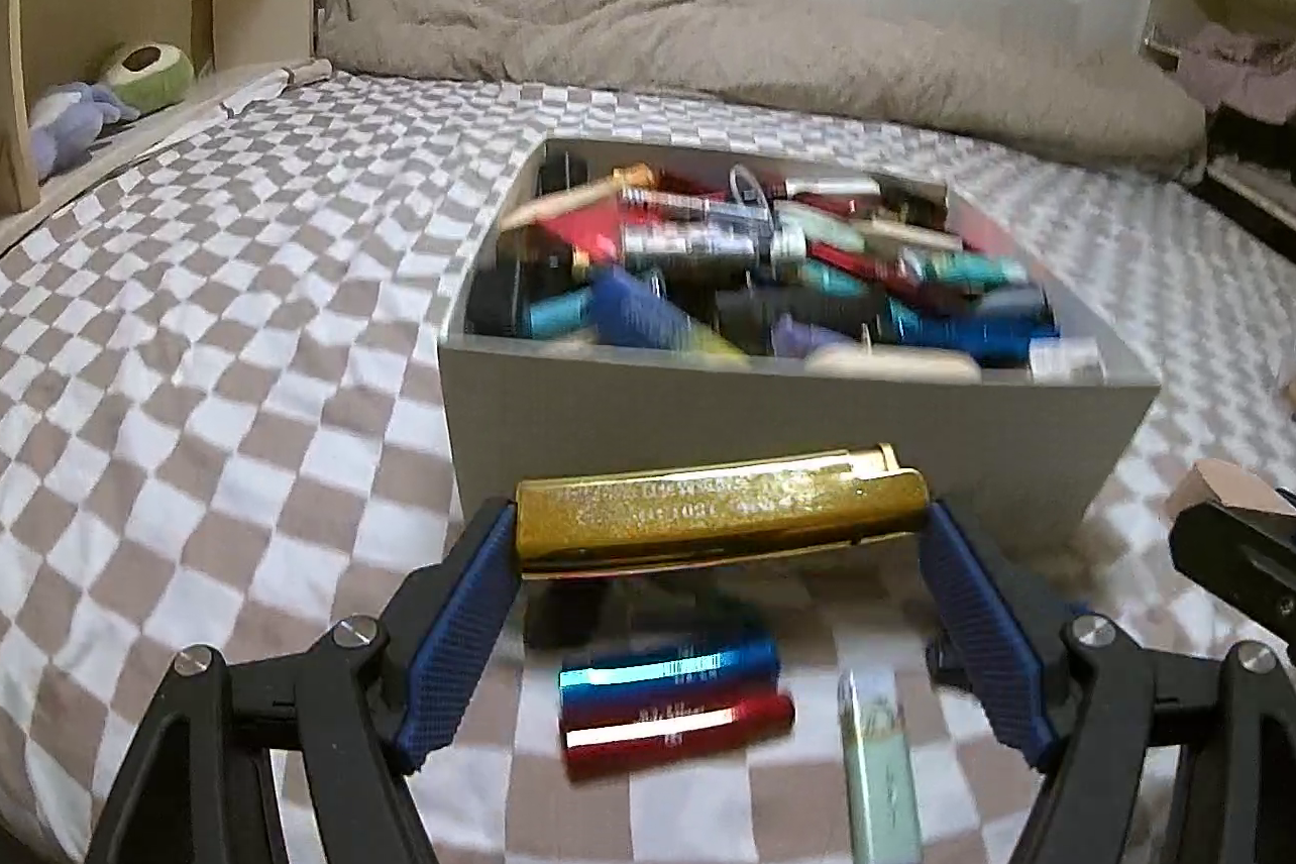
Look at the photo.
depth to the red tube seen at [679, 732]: 17.5 cm
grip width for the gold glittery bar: 1.9 cm
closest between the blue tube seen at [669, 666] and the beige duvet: The blue tube
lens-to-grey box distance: 21.0 cm
